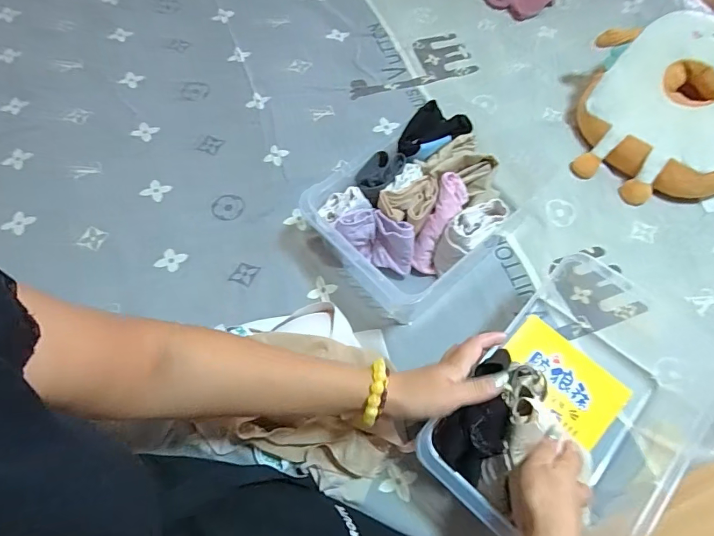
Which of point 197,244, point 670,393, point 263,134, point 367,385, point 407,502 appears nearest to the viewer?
point 367,385

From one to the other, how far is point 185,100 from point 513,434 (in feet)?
2.66

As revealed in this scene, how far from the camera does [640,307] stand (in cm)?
64.8

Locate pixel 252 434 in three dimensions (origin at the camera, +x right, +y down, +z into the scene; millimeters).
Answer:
(-122, 194, 502)

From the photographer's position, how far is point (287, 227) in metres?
0.71

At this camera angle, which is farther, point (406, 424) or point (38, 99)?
point (38, 99)

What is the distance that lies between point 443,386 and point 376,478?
0.665 ft

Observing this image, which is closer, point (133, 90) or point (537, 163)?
point (537, 163)

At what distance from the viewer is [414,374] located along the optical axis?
0.43 m

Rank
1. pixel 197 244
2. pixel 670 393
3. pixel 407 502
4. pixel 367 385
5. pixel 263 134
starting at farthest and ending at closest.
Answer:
pixel 263 134
pixel 197 244
pixel 670 393
pixel 407 502
pixel 367 385

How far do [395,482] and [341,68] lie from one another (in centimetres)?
75.5

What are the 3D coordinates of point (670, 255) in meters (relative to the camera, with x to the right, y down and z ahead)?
(0.502, -0.020, 0.689)

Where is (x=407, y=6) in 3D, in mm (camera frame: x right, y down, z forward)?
(111, -572, 942)

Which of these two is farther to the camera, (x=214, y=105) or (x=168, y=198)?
(x=214, y=105)

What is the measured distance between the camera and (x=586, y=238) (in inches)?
27.64

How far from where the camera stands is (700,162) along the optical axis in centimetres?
65.3

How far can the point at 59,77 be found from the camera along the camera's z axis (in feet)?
2.81

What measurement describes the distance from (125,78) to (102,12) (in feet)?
0.74

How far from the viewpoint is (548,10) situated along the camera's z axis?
93.3cm

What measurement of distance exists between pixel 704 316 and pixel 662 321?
0.06 meters

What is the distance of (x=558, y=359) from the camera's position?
1.960 feet

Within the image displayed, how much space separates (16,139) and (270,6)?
1.897 ft

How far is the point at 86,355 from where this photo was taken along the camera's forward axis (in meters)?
0.29
